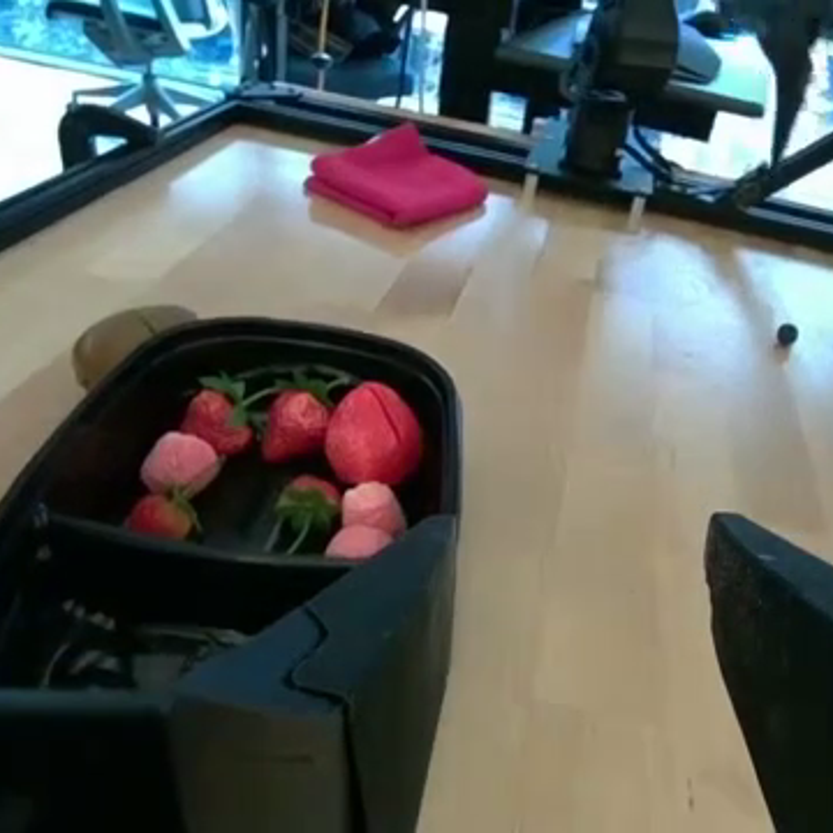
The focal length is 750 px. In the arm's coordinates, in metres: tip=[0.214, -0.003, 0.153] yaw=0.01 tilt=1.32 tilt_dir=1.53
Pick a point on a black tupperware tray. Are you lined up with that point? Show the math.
Black tupperware tray: at (31, 556)
Going straight down, the gripper lands: below the picture
Error right in the picture ≈ -0.153 m
Error up in the picture ≈ 0.112 m
Picture right, in the arm's axes = (cos(yaw), sin(yaw)) = (cos(0.01), sin(0.01)) = (1.000, 0.010)
Picture up, in the arm's axes = (-sin(yaw), cos(yaw)) = (-0.010, 1.000)
Move = error right × picture right + error up × picture up = -0.153 × (1.000, 0.010) + 0.112 × (-0.010, 1.000) = (-0.154, 0.110) m
Target = tip + move = (0.214, -0.003) + (-0.154, 0.110) = (0.060, 0.107) m
Distance to move = √((-0.154)² + 0.110²) = 0.189 m
Lined up (within 0.02 m)? 0.189 ≥ 0.02, so no
